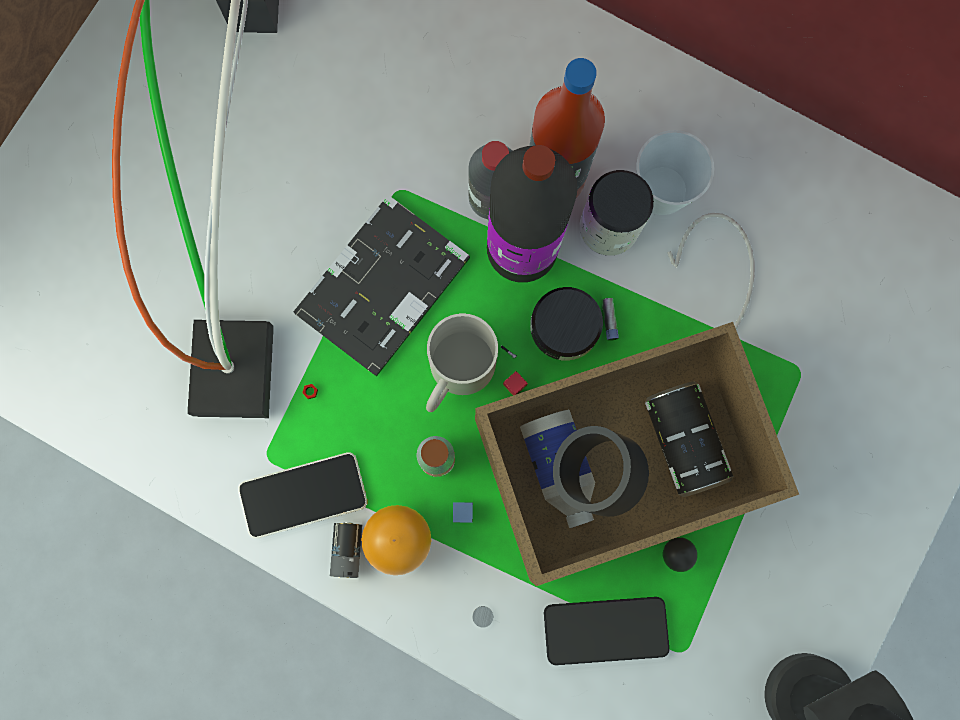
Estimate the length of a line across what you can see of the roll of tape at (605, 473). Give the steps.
True size ~ 10.3 cm
Edges: (555, 456), (646, 487)
Size in the image = sqrt((646 - 555)**2 + (487 - 456)**2) = 96 px
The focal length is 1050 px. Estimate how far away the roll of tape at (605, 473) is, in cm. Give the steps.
Distance from the camera = focal length * true size / size in the image = 1050 * 10.3 / 96 = 112.7 cm
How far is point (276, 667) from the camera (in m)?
2.106
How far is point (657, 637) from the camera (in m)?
1.210
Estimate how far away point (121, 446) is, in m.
1.246
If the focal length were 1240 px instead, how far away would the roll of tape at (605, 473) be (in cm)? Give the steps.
Distance from the camera = focal length * true size / size in the image = 1240 * 10.3 / 96 = 133.0 cm
